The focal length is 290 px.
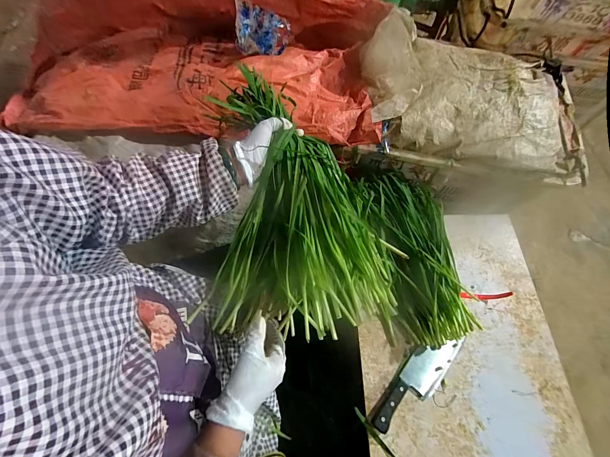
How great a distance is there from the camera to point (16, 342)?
0.186 m

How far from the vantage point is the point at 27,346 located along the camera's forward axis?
189 mm

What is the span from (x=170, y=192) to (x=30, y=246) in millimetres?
213

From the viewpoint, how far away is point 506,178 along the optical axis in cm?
75.2

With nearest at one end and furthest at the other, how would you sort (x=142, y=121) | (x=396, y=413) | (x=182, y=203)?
(x=182, y=203) < (x=396, y=413) < (x=142, y=121)

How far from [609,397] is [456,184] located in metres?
0.774

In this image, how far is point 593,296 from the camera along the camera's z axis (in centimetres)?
97.5

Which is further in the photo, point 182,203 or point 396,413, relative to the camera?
point 396,413

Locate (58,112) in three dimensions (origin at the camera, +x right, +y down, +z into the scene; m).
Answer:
(-0.562, -0.265, 0.662)

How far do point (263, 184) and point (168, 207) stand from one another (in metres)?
0.147

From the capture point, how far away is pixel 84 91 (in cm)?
68.0

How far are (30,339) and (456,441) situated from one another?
2.144 ft

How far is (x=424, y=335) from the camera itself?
587 mm

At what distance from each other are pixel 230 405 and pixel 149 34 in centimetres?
93.6

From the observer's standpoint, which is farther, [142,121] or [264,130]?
[142,121]

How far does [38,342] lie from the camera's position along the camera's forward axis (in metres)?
0.196

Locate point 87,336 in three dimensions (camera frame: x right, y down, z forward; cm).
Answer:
(-17.1, 8.5, 22.8)

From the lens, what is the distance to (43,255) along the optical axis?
212 millimetres

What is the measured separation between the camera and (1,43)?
1.430 meters

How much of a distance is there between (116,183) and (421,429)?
0.654 meters

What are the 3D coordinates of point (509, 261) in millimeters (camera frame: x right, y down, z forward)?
(477, 78, 677)

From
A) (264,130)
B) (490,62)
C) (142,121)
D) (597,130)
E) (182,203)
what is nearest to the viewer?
(182,203)

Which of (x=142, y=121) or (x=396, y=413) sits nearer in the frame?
(x=396, y=413)
